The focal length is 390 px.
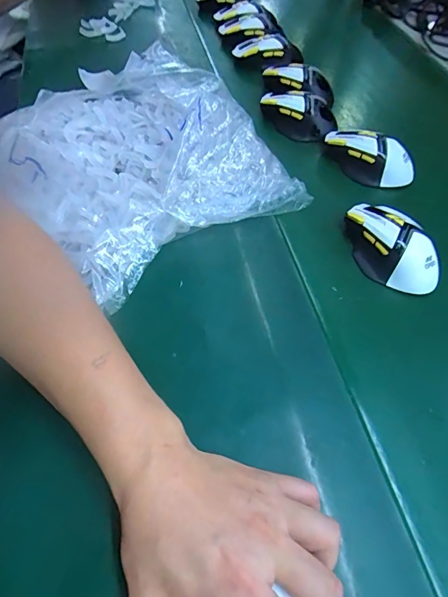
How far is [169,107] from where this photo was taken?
1.715 feet

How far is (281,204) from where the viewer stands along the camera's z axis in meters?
0.45

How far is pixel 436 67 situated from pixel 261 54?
321 millimetres

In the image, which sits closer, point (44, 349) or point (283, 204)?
point (44, 349)

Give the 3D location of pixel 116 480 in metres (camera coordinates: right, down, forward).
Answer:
(-0.067, 0.113, 0.242)

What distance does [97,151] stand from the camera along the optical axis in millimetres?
468

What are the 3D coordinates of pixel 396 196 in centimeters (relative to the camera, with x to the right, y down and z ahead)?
(21.8, -12.9, 49.6)

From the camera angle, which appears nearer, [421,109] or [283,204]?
[283,204]

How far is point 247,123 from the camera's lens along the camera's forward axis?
504 millimetres

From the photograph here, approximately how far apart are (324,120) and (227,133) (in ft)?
0.48

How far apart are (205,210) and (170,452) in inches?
9.87

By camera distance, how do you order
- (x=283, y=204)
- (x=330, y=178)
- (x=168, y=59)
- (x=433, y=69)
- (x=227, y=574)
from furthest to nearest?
(x=433, y=69) → (x=168, y=59) → (x=330, y=178) → (x=283, y=204) → (x=227, y=574)

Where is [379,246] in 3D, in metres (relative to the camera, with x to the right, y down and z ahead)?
(0.159, -0.054, 0.400)

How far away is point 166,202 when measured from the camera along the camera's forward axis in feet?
1.32

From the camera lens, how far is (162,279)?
1.300 ft

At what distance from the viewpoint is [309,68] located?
0.58m

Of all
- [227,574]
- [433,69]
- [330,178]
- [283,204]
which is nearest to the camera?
[227,574]

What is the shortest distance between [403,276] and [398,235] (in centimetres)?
4.1

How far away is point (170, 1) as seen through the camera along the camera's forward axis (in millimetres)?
822

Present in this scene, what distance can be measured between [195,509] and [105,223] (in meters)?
0.28

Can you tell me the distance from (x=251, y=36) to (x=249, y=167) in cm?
36.7

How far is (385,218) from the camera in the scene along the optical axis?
0.41 m

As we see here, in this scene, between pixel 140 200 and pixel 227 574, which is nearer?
pixel 227 574
